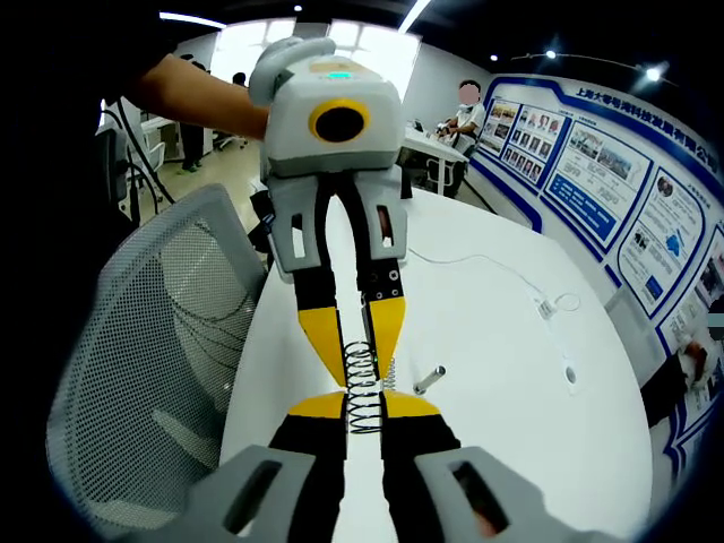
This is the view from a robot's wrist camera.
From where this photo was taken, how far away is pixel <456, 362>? Measured from the camera, pixel <456, 362> is 0.317 m away.
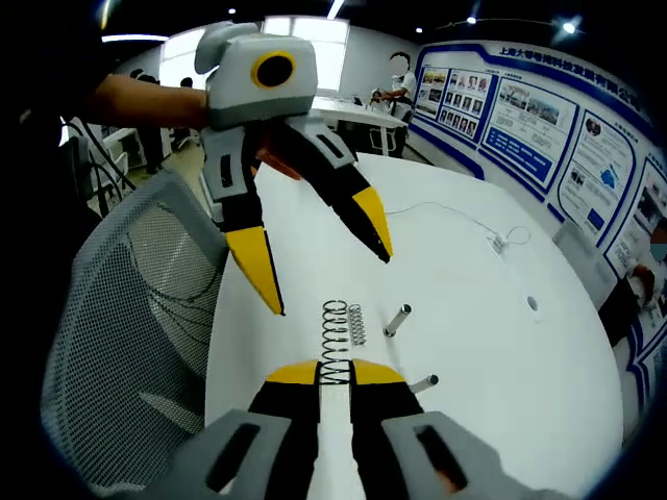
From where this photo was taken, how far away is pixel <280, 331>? Measured from the camera, pixel <280, 331> is 0.247 m away.
